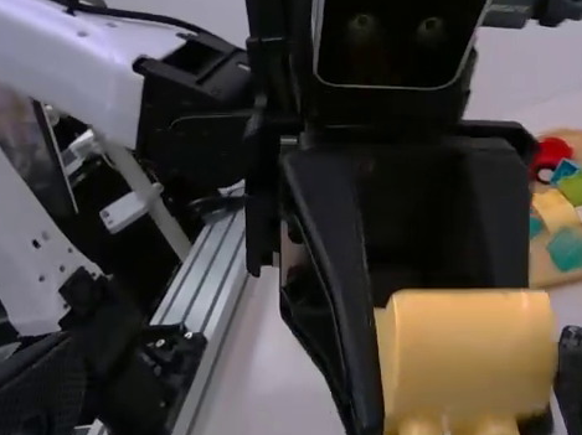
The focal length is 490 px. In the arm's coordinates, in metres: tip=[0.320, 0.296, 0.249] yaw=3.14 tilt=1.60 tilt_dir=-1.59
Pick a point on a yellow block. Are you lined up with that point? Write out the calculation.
Yellow block: at (467, 366)
Where the gripper would land, going straight down: (345, 406)
Error right in the image ≈ 0.026 m
Error up in the image ≈ -0.004 m
Image right, in the arm's axes = (cos(yaw), sin(yaw)) = (cos(3.14), sin(3.14)) = (-1.000, 0.002)
Image up, in the arm's axes = (-sin(yaw), cos(yaw)) = (-0.002, -1.000)
Move = error right × image right + error up × image up = 0.026 × (-1.000, 0.002) + (-0.004) × (-0.002, -1.000) = (-0.026, 0.004) m
New position = tip + move = (0.320, 0.296) + (-0.026, 0.004) = (0.294, 0.300) m
Length of the move = √((-0.026)² + 0.004²) = 0.026 m
Lined up (within 0.02 m)? 0.026 ≥ 0.02, so no
